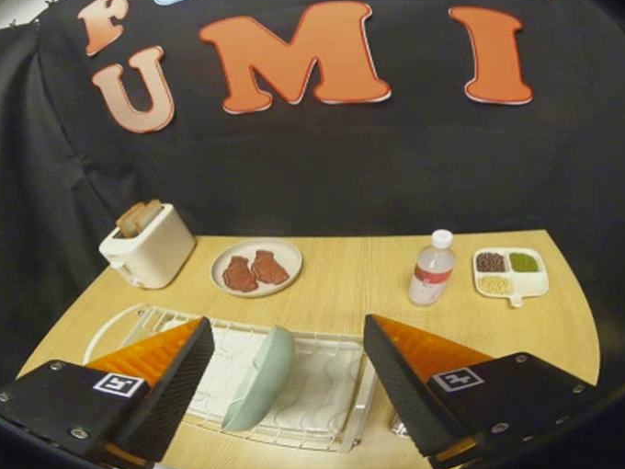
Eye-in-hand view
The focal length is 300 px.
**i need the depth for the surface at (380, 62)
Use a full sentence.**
Looking through the camera, the surface at (380, 62) is about 44.0 cm away.

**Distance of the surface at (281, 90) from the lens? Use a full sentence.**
The range from the camera to the surface at (281, 90) is 51.0 cm.

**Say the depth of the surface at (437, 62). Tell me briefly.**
The scene depth at the surface at (437, 62) is 41.4 cm.

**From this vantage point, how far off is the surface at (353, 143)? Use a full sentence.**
The z-distance from the camera to the surface at (353, 143) is 56.4 cm.

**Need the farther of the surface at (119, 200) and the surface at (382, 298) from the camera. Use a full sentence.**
Of the surface at (119, 200) and the surface at (382, 298), the camera is farther from the surface at (119, 200).

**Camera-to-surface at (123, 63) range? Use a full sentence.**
The z-distance from the camera to the surface at (123, 63) is 49.7 cm.

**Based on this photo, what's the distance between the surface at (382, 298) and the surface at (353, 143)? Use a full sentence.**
Going straight from the surface at (382, 298) to the surface at (353, 143) covers 33.8 cm.

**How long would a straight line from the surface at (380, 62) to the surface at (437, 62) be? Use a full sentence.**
Taking depth into account, the surface at (380, 62) and the surface at (437, 62) are 10.5 cm apart.

